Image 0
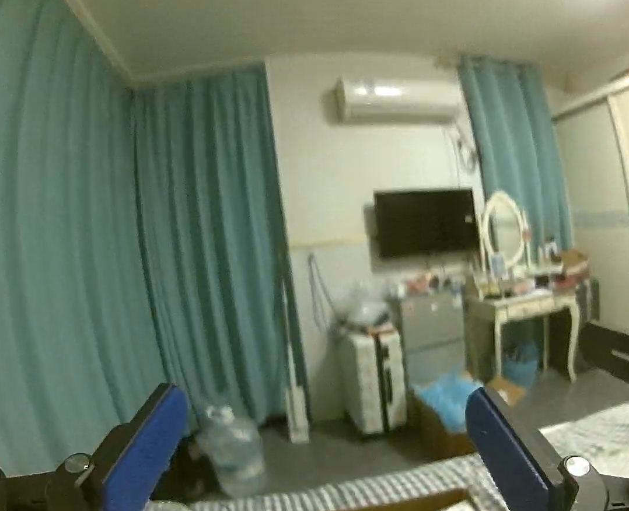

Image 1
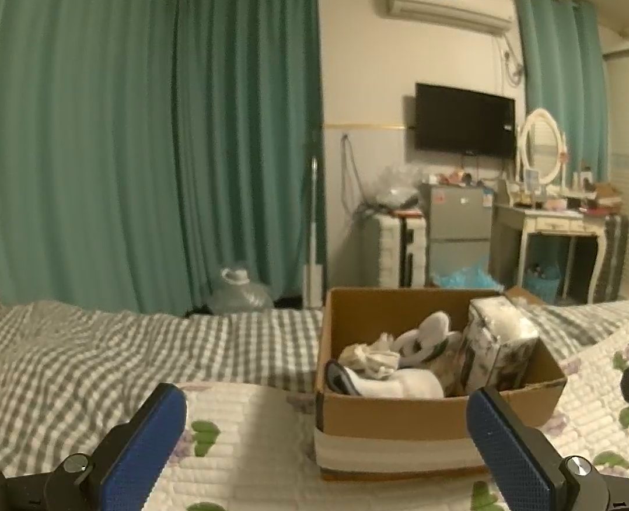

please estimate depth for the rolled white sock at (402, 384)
0.30 meters
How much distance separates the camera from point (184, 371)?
0.43 meters
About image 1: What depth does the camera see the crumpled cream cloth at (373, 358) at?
0.33 meters
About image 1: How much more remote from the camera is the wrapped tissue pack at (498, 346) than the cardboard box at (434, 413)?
0.06 meters
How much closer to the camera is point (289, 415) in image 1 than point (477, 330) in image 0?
1.73 meters
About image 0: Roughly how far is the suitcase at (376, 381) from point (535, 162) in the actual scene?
1.99 meters
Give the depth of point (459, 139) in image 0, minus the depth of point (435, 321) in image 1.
2.02 meters
